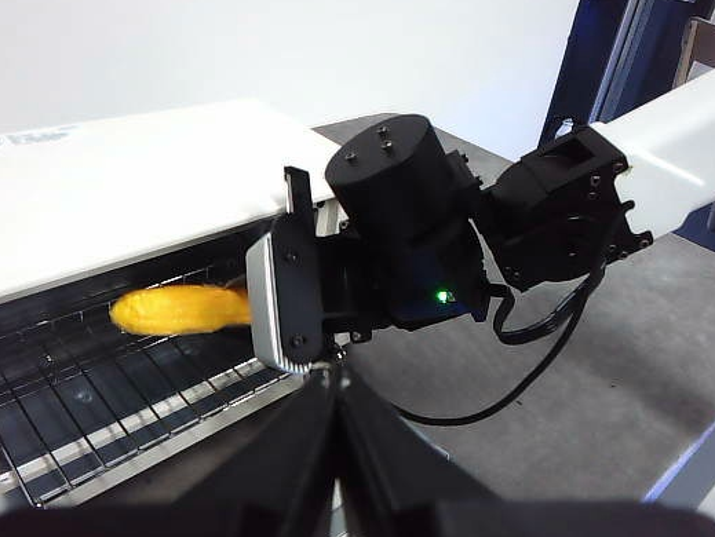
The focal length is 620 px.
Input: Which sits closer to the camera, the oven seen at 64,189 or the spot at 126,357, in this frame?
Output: The oven seen at 64,189
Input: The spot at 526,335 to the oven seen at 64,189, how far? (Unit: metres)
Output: Roughly 0.313 metres
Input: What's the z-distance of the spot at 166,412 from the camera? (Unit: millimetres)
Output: Roughly 506 millimetres
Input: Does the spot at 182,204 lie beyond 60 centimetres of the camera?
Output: No
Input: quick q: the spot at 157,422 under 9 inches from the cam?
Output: No
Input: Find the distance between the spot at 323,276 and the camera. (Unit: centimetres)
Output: Roughly 33.1 centimetres
